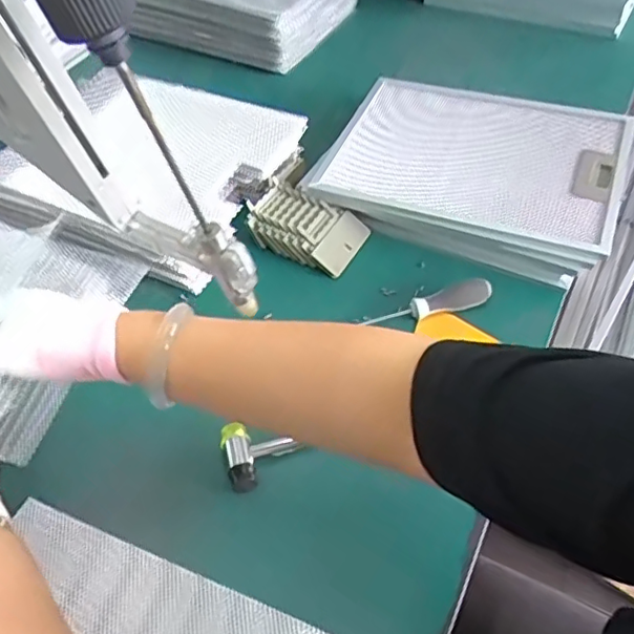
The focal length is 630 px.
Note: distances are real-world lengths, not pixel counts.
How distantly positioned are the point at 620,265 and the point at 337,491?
71.3 cm

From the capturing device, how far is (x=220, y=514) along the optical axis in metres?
0.547

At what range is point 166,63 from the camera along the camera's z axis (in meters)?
1.046

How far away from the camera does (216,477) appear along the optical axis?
57.6 cm

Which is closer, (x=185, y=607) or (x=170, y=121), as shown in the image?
(x=185, y=607)

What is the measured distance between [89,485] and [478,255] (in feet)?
1.554

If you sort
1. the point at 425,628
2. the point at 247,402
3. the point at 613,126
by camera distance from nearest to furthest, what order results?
the point at 247,402 → the point at 425,628 → the point at 613,126

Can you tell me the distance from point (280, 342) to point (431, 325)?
0.941 ft

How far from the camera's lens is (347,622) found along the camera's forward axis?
1.618 ft

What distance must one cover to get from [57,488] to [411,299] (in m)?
0.390

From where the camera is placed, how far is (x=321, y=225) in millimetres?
734

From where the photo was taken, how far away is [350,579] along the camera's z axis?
1.684 ft

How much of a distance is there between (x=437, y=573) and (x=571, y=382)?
24.3 cm

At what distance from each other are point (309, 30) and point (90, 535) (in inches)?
32.74

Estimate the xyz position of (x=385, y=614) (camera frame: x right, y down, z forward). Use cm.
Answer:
(5.4, 23.3, 49.4)

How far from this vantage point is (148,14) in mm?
981

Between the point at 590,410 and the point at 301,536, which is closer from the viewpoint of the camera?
the point at 590,410

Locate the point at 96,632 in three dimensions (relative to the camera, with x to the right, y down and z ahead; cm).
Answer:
(-17.1, 24.5, 48.9)

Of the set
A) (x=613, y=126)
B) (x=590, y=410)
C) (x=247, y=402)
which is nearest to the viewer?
(x=590, y=410)

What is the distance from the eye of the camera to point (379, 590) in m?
0.506

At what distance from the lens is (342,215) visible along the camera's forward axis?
2.463 feet

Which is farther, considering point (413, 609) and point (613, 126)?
point (613, 126)

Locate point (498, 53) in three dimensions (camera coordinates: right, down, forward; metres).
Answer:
(0.316, -0.461, 1.102)
